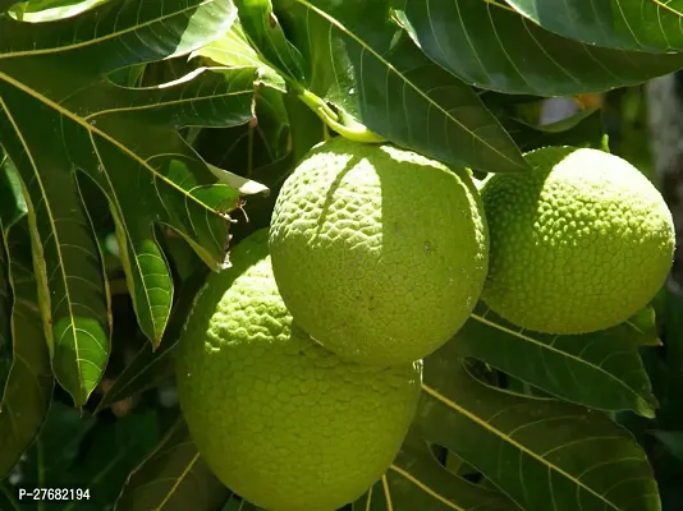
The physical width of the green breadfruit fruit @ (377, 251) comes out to 14.7 cm.
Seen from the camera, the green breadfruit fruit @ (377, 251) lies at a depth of 101.3 cm.
